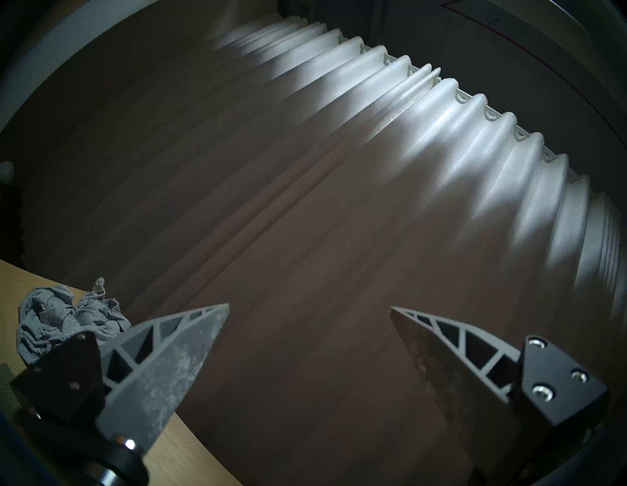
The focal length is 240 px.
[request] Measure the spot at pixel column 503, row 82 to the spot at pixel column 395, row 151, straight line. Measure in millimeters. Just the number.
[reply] 2914
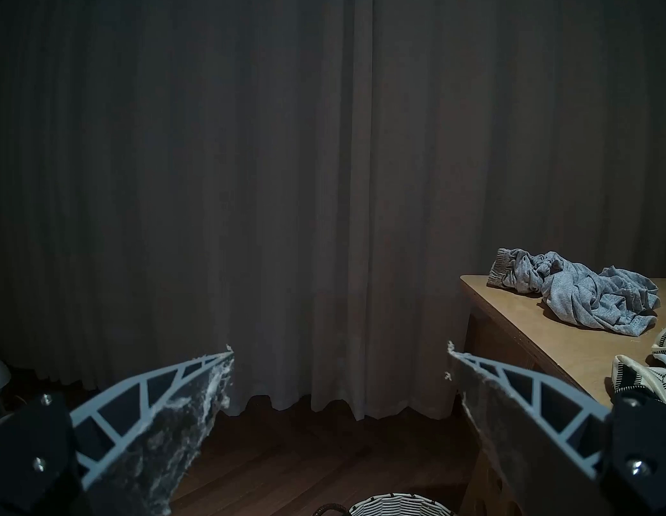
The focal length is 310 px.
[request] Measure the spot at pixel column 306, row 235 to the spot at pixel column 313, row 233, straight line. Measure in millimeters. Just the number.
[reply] 29
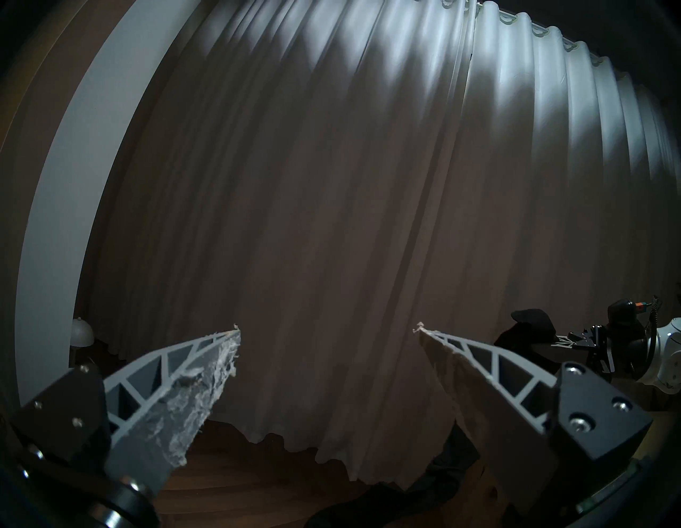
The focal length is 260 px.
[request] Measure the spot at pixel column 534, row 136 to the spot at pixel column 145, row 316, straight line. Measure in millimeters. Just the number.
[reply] 2289
